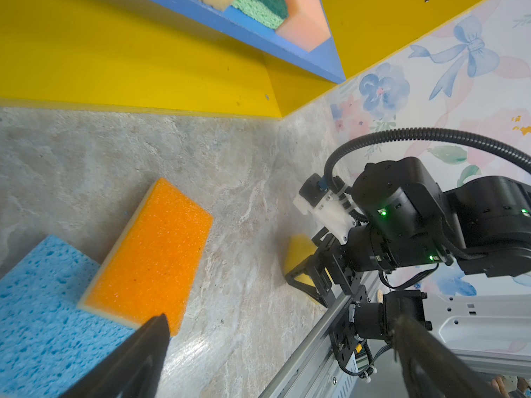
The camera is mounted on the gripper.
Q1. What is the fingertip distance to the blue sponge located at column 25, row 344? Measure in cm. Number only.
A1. 16.7

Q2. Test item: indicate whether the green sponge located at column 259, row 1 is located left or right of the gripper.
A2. left

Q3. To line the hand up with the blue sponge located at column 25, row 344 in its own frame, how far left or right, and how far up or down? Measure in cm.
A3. 15.5 to the left / 5.4 down

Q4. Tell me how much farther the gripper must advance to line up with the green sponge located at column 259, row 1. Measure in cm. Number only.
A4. 15.7

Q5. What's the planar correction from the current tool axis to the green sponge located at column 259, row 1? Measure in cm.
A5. 1.3 to the left / 12.8 up

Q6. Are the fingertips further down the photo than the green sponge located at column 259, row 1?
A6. yes

